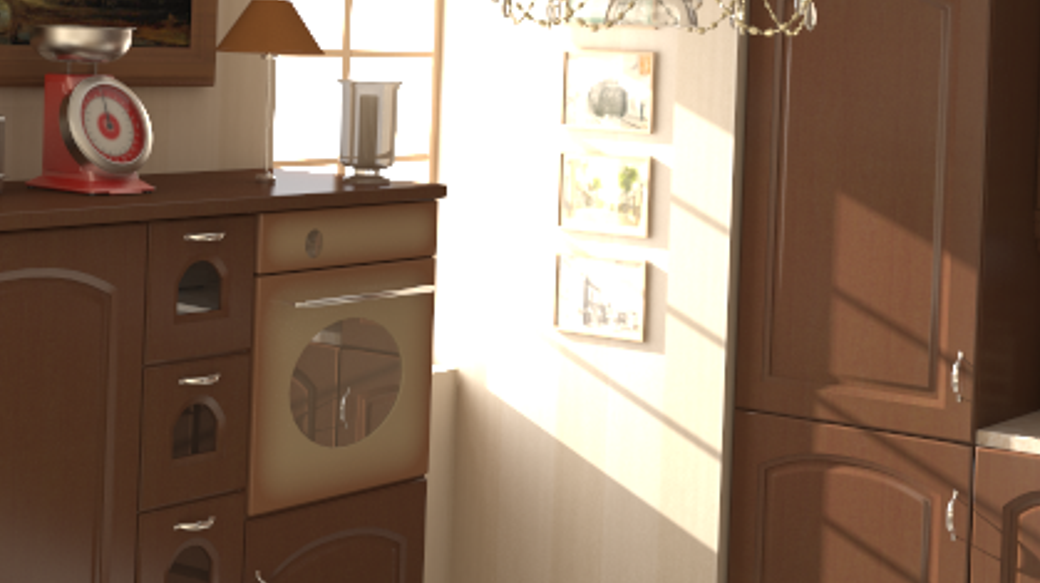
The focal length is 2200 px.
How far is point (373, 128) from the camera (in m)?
4.70
